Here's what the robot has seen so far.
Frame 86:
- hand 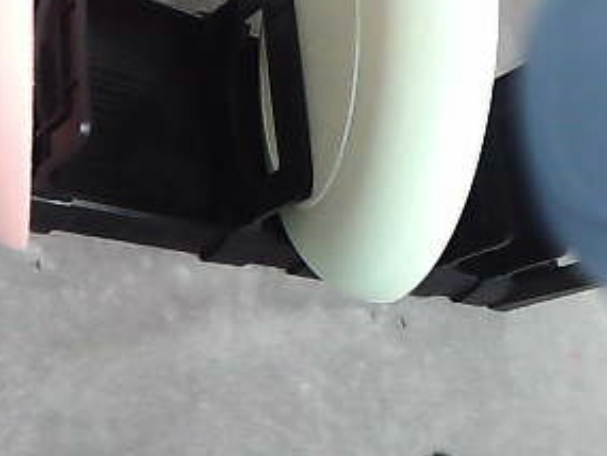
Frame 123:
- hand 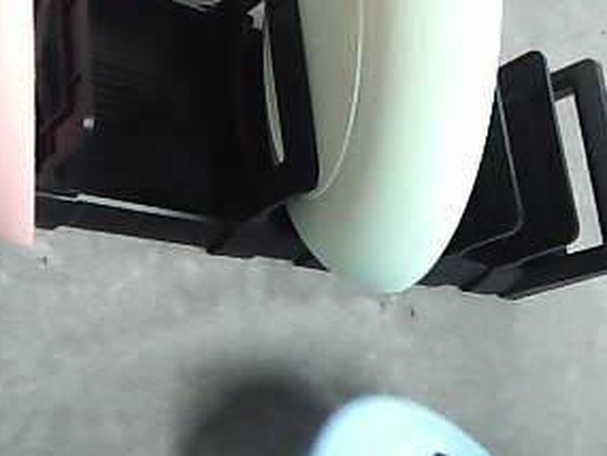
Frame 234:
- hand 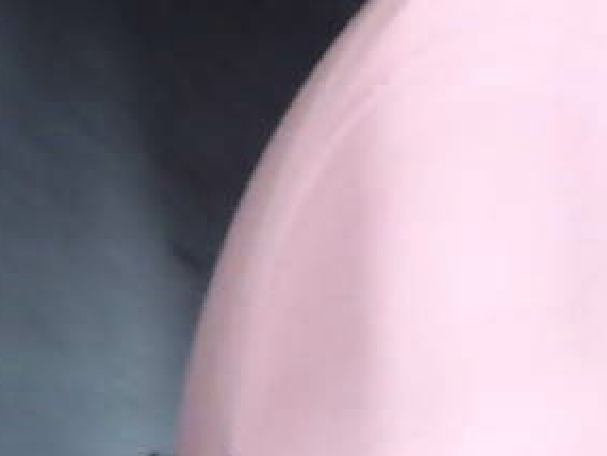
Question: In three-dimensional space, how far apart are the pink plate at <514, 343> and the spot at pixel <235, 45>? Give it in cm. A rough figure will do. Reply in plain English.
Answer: I'd say 12 cm.

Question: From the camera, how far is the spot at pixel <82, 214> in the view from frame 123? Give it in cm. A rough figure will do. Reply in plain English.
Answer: The depth is 37 cm.

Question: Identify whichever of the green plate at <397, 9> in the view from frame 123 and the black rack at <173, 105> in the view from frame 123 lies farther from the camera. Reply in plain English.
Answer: The black rack, by depth.

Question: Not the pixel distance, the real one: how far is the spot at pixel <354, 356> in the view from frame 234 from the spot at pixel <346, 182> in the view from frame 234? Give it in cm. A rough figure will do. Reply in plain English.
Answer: Just about 3 cm.

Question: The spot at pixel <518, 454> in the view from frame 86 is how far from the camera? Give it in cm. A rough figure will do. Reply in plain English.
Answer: Approximately 54 cm.

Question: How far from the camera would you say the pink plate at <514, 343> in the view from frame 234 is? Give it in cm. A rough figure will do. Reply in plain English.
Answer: Roughly 19 cm.

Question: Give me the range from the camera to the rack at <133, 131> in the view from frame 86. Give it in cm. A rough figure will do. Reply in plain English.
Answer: Roughly 42 cm from the viewpoint.

